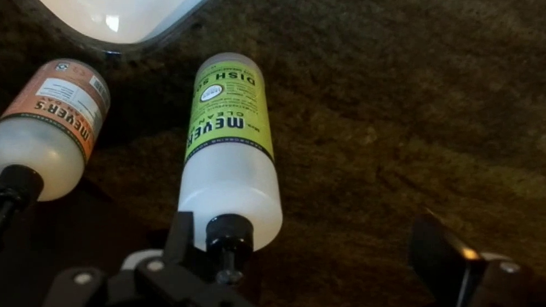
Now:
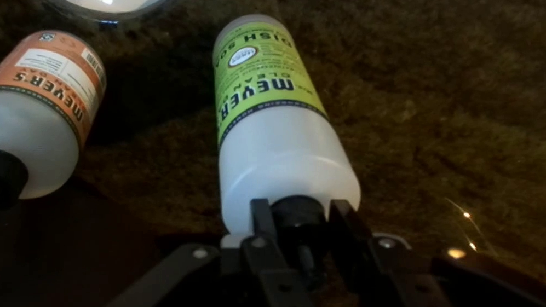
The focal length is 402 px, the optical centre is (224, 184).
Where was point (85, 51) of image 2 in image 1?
[93, 78]
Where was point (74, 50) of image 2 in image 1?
[84, 78]
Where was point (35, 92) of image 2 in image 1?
[52, 119]
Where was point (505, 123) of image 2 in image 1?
[456, 150]
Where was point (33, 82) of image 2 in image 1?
[50, 110]
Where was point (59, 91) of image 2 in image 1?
[71, 117]
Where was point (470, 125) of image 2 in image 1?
[424, 150]
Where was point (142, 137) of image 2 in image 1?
[139, 147]
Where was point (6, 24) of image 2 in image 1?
[28, 51]
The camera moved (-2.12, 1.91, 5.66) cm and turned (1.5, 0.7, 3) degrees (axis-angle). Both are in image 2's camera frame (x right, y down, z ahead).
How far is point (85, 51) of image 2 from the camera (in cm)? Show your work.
In image 1: (93, 78)
Lens distortion: small
Corrected for the turn = (93, 78) rotated by (-1.5, -0.7, -3) degrees = (83, 96)
Disparity in y = 96 - 51 = 45 px
Pixels from centre = 96 - 184 = -88 px
Depth = (focal length * move down - pixels from centre * move ahead) / disparity = (402 * 1.91 - (-88) * 5.66) / 45 = (767.82 - (-498.08)) / 45 = 1265.9 / 45 = 28.1 cm
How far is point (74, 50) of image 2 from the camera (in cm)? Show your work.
In image 1: (84, 78)
Lens distortion: small
Corrected for the turn = (84, 78) rotated by (-1.5, -0.7, -3) degrees = (74, 96)
Disparity in y = 96 - 50 = 46 px
Pixels from centre = 96 - 184 = -88 px
Depth = (focal length * move down - pixels from centre * move ahead) / disparity = (402 * 1.91 - (-88) * 5.66) / 46 = (767.82 - (-498.08)) / 46 = 1265.9 / 46 = 27.5 cm
